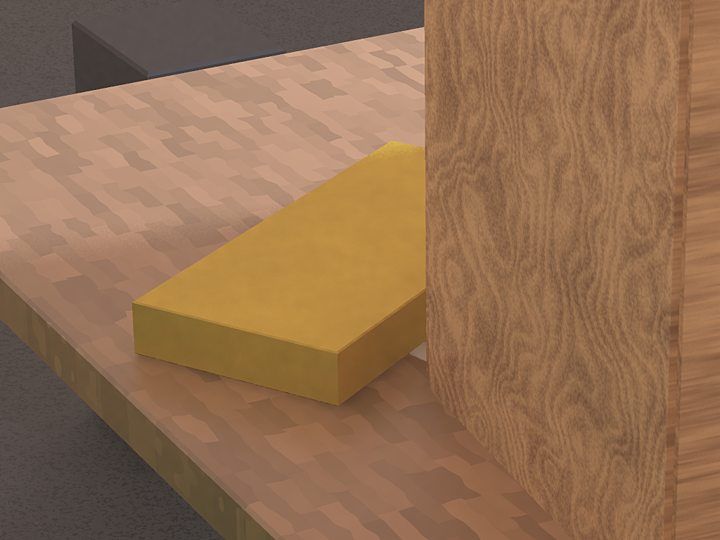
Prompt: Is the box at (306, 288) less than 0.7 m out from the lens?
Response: no

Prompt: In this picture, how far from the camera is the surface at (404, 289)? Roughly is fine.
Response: It's about 1.4 m away.

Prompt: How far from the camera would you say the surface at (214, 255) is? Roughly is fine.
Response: Estimated at 1.4 m.

